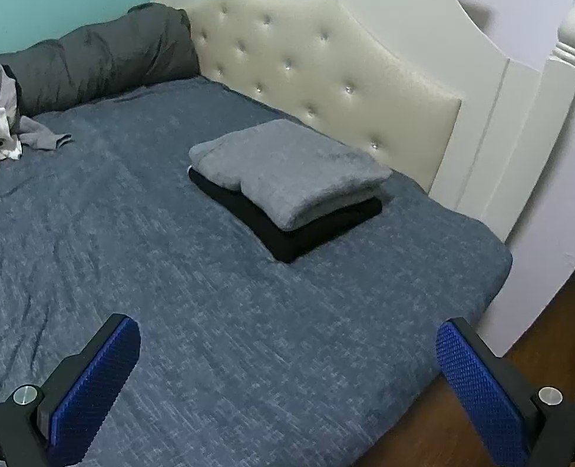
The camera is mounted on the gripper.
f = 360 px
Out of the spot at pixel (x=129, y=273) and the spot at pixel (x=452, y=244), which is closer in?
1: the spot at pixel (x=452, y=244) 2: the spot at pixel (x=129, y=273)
2
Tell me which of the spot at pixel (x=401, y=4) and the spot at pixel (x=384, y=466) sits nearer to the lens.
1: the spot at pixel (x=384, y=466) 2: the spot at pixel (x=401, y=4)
2
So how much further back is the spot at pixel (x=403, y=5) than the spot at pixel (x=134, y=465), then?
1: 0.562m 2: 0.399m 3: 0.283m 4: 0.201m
3
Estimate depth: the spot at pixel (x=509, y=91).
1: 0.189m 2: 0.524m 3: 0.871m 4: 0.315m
2
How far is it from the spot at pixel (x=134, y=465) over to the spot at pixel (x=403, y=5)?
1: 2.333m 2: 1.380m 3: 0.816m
3
